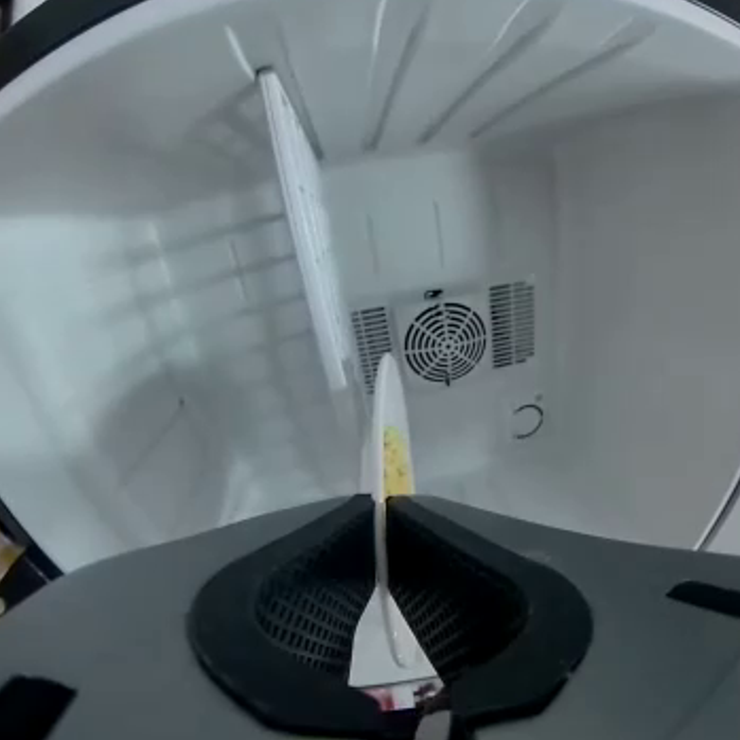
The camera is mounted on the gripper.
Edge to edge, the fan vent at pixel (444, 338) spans 8.2 centimetres.
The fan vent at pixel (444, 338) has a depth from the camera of 29.9 centimetres.
